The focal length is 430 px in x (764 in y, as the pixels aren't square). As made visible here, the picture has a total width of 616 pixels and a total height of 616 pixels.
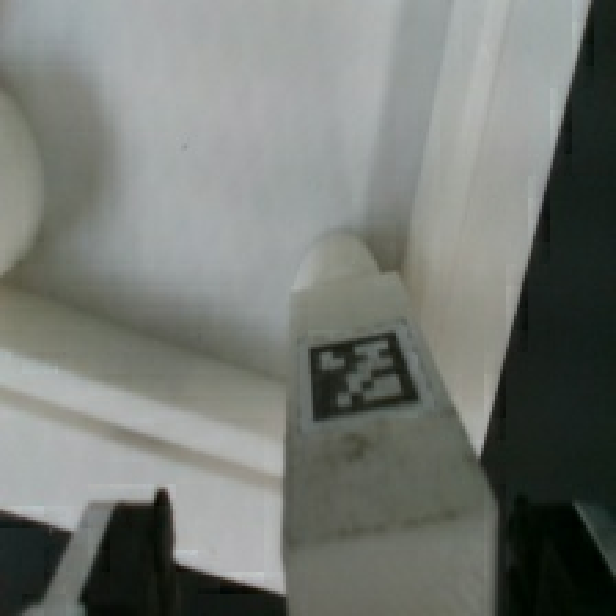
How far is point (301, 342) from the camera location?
0.104 meters

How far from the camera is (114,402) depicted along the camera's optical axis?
0.127 meters

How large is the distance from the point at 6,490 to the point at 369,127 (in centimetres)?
12.7

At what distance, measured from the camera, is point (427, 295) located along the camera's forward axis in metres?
0.126

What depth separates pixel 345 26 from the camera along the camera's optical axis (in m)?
0.135

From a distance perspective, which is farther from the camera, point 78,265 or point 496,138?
point 78,265

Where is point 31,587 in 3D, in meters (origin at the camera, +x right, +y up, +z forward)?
(-0.108, -0.061, 0.167)

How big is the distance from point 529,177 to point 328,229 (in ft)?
0.198

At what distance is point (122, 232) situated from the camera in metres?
0.143

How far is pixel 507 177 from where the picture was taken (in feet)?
0.390

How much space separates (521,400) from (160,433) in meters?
0.128

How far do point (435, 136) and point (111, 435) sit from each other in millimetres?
110

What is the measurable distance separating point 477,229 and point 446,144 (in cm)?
1.6

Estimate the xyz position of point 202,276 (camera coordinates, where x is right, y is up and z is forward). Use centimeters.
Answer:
(-3.7, 0.5, 14.7)

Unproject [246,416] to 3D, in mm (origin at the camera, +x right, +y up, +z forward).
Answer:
(-21, -20, 135)

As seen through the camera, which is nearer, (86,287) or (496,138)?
(496,138)

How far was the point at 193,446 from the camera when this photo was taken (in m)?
0.130

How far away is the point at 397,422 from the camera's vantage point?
3.17 inches

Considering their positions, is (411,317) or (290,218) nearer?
(411,317)

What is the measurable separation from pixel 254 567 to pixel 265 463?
0.021 metres

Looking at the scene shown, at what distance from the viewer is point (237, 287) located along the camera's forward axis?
148mm

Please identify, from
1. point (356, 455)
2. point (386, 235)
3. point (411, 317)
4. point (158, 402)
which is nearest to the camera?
point (356, 455)

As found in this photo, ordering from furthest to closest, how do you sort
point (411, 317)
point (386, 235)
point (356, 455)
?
point (386, 235) > point (411, 317) > point (356, 455)
